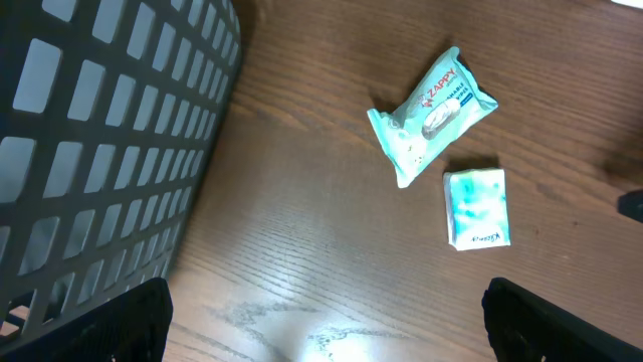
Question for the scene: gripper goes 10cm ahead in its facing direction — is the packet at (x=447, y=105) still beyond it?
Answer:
Yep.
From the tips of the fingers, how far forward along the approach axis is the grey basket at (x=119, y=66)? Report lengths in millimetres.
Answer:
Around 95mm.
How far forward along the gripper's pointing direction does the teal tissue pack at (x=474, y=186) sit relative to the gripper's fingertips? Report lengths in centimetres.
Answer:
Around 20.4cm.
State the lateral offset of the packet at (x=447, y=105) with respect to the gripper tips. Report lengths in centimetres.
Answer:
11.2cm to the right.
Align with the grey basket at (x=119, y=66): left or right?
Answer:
Left.
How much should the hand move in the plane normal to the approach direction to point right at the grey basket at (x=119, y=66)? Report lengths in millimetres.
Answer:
100mm to the left; 53mm up.
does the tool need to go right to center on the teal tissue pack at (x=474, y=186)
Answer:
Yep.
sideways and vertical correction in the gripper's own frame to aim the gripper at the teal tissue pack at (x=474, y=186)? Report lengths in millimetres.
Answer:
142mm to the right; 67mm down.
